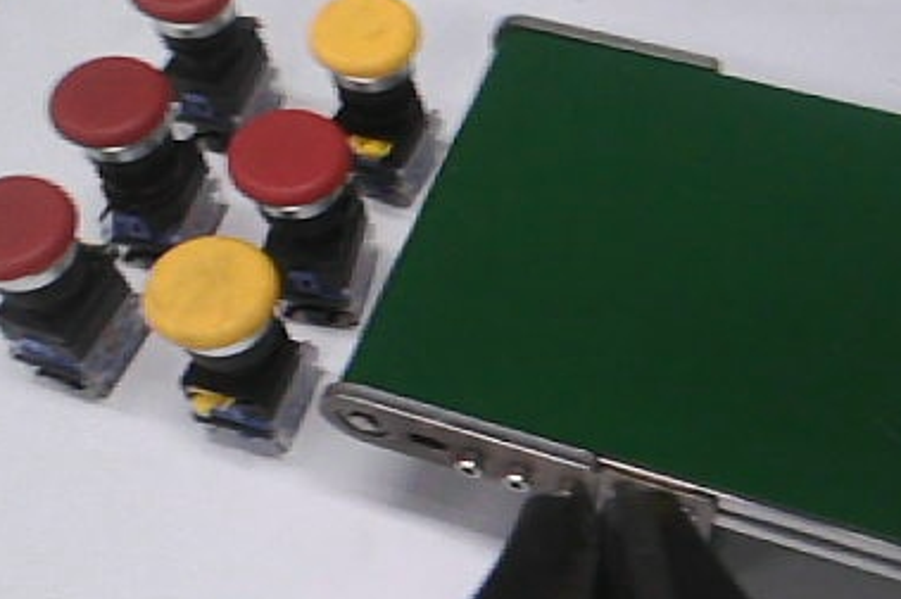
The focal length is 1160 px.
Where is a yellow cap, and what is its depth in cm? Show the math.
Location: (212, 291)
Endpoints: (151, 275), (272, 312)
Apparent size = √((272 − 151)² + (312 − 275)²) = 127 px
Real size ≈ 3.7 cm
Depth = focal length × real size ÷ apparent size = 1160 × 3.7 ÷ 127 = 33.8 cm
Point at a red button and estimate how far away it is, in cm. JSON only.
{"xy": [8, 231], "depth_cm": 34.4}
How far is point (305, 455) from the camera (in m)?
0.39
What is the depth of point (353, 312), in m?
0.41
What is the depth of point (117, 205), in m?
0.40
